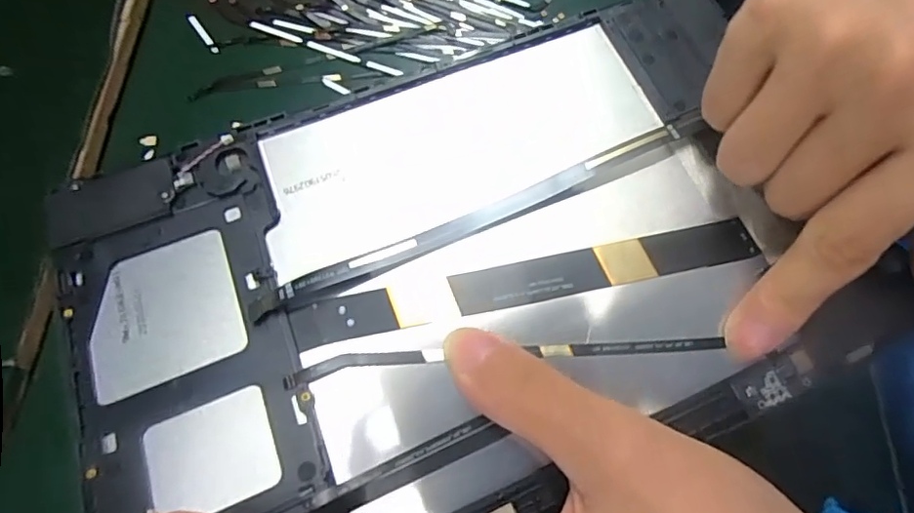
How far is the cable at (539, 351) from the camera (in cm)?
16.0
